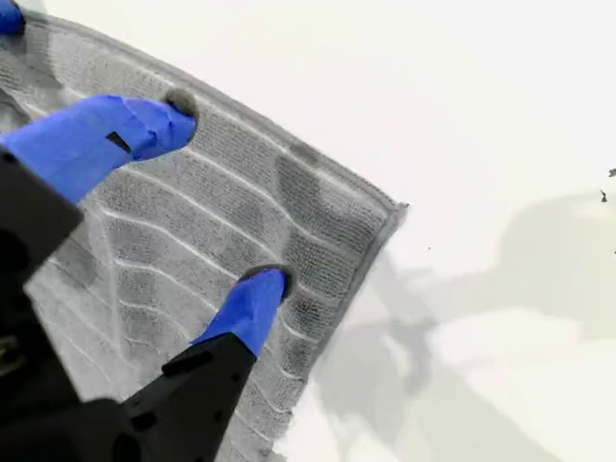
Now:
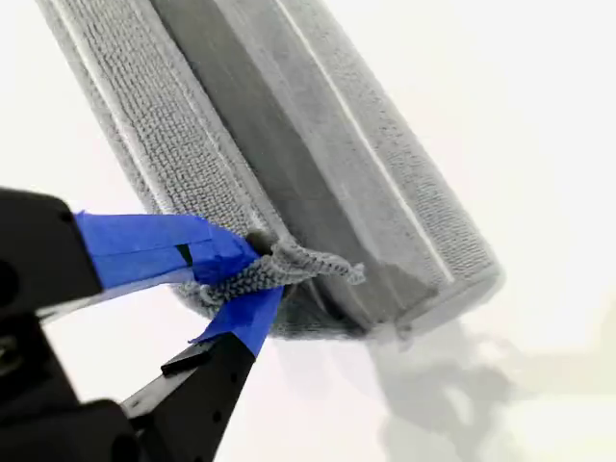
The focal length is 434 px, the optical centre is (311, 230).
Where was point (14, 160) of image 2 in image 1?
out of view
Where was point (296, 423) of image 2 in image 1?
out of view
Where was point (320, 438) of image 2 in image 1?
out of view
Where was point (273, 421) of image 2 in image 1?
out of view
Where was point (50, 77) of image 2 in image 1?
out of view
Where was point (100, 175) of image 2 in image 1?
out of view
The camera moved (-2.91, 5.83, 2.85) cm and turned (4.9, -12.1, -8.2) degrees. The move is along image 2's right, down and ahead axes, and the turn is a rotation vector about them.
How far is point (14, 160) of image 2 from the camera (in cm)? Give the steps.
Match in image 1: out of view, so can't triangulate
Depth ~ 35.4 cm
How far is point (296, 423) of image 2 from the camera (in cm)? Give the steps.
Match in image 1: out of view, so can't triangulate
Depth ~ 24.7 cm
